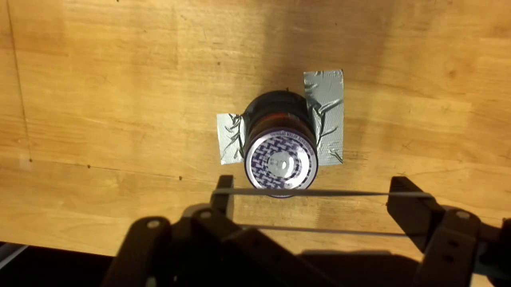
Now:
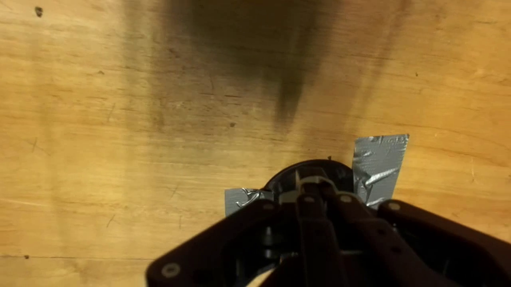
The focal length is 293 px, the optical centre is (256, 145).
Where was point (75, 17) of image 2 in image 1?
[134, 0]
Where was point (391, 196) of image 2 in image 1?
[342, 124]
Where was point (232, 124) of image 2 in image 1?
[218, 63]
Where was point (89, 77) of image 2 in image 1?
[138, 34]
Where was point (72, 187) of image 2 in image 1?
[122, 109]
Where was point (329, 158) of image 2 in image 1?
[286, 89]
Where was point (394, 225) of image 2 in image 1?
on the gripper
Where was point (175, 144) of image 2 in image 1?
[184, 77]
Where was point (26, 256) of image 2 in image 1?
[88, 166]
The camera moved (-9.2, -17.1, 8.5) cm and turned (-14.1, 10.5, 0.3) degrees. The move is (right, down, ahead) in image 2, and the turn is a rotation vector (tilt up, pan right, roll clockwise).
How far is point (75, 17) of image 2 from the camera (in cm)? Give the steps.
Match in image 1: (134, 0)
Lens distortion: small
Corrected for the turn = (134, 0) rotated by (14.1, -10.5, -0.3) degrees = (31, -129)
Disparity in y = -129 − 17 = -146 px
Pixels from centre = -129 − 145 = -274 px
Depth = (focal length × move down − pixels from centre × move ahead) ÷ disparity = (293 × (-17.1) − (-274) × 8.5) ÷ (-146) = (-5010.3 − (-2329)) ÷ (-146) = -2681.3 ÷ (-146) = 18.4 cm
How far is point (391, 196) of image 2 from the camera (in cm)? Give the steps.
Match in image 1: (342, 124)
Lens distortion: small
Corrected for the turn = (342, 124) rotated by (14.1, -10.5, -0.3) degrees = (288, 50)
Disparity in y = 50 − 196 = -146 px
Pixels from centre = 50 − 145 = -95 px
Depth = (focal length × move down − pixels from centre × move ahead) ÷ disparity = (293 × (-17.1) − (-95) × 8.5) ÷ (-146) = (-5010.3 − (-807.5)) ÷ (-146) = -4202.8 ÷ (-146) = 28.8 cm
